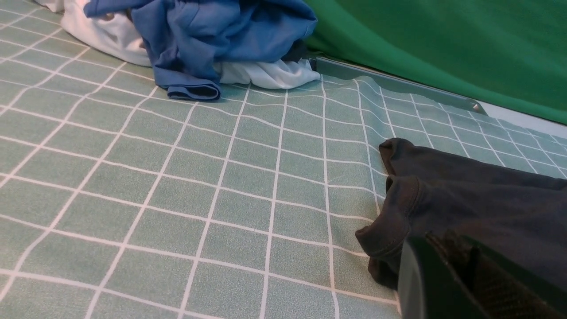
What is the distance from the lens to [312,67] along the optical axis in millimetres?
601

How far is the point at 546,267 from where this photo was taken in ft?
0.970

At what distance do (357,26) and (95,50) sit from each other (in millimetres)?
373

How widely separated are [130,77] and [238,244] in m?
0.249

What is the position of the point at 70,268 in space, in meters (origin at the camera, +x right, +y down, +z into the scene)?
(-0.129, 0.062, 0.242)

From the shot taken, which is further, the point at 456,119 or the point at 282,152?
the point at 456,119

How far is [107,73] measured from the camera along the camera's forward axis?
43.0 centimetres

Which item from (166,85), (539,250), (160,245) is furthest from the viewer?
(166,85)

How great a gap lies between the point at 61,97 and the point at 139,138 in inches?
3.48

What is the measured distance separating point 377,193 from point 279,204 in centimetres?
10.6

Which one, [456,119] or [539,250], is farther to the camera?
[456,119]

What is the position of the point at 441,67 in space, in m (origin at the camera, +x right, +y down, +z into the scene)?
(0.250, -0.156, 0.646)

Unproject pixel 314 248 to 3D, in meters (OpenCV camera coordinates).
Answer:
(0.022, 0.065, 0.306)

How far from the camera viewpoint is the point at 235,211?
0.317 metres

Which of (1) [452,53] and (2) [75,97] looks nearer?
(2) [75,97]

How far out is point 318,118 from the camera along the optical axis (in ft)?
1.558

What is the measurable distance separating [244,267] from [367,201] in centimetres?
14.7

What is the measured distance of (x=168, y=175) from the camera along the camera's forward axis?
32.9 centimetres

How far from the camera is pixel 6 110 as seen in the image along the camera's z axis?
1.108ft

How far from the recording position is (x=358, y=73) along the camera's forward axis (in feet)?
2.040

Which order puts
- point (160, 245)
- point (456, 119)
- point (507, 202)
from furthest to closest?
point (456, 119)
point (507, 202)
point (160, 245)

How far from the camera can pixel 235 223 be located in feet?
1.003

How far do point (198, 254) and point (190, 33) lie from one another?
0.806 ft
